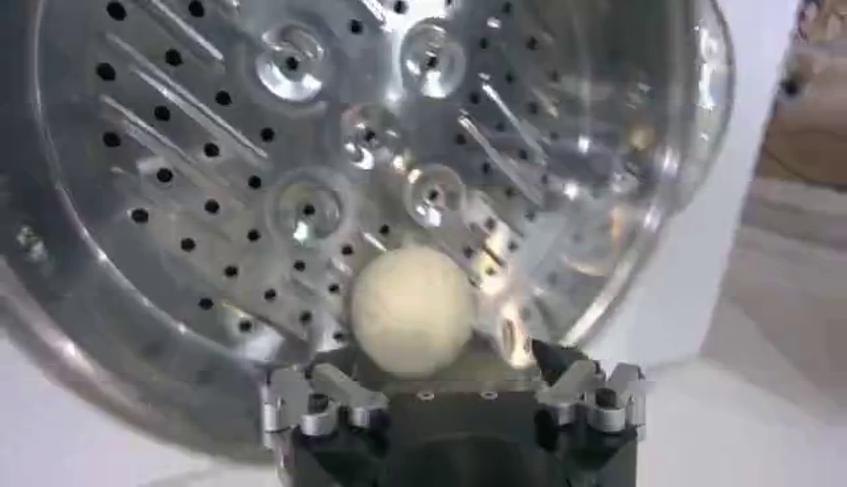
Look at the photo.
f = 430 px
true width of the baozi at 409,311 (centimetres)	7
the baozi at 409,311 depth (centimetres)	23
